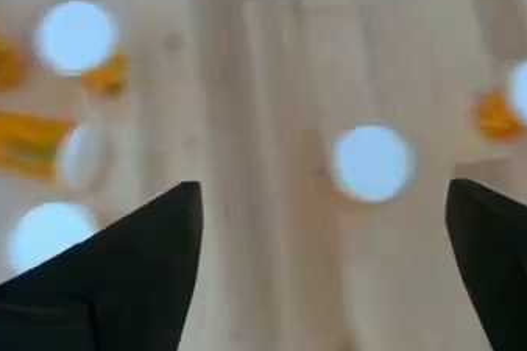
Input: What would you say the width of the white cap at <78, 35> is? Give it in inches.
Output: 1.8in
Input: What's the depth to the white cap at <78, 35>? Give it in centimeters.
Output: 30.1cm
